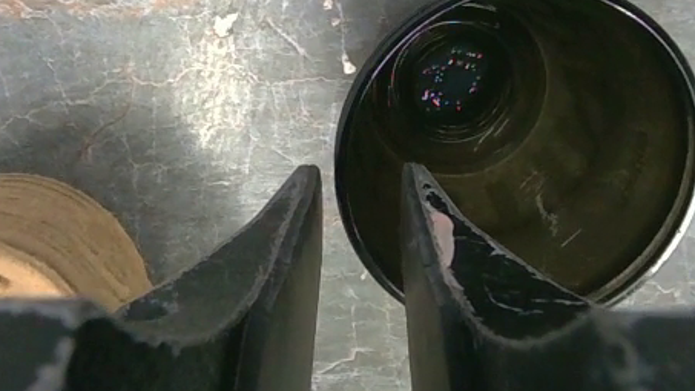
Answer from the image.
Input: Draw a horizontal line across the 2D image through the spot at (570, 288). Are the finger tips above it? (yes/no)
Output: yes
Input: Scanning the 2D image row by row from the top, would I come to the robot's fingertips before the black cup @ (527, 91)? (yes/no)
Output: no
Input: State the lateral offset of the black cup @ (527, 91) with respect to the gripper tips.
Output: 5.4 cm right
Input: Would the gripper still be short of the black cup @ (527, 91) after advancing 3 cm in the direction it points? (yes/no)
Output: yes
